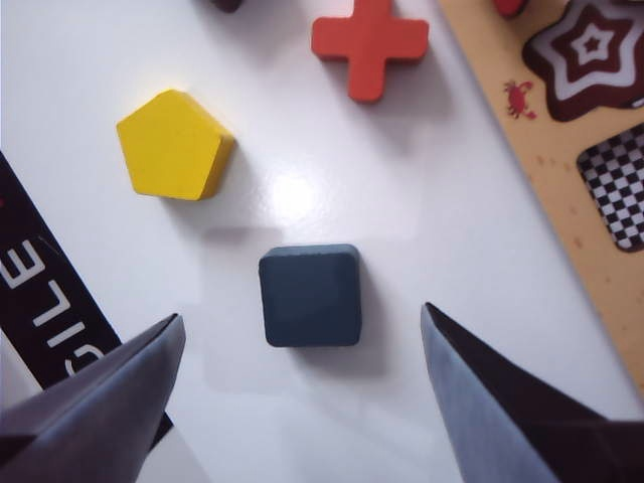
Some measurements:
The surface at (596, 311) to the surface at (169, 100), how far?
(A) 0.376 metres (B) 0.172 metres
B
What's the distance from my viewpoint to the surface at (344, 54)?
(A) 0.567 metres (B) 0.293 metres (C) 0.151 metres (D) 1.098 metres
C
What's farther from the viewpoint: the surface at (169, 100) or the surface at (126, 242)?
(A) the surface at (169, 100) (B) the surface at (126, 242)
B
i need the depth for the surface at (596, 311)
(A) 0.118 metres (B) 0.169 metres
B
how far away is the surface at (141, 26) from the camera in this shot
(A) 0.768 metres (B) 1.635 metres (C) 0.170 metres (D) 0.361 metres
C
How far does the camera sit from the surface at (470, 48)?
(A) 0.151 metres (B) 0.252 metres
A
Quick one: depth of the surface at (529, 231)?
(A) 0.480 metres (B) 0.284 metres (C) 0.168 metres (D) 0.812 metres
C
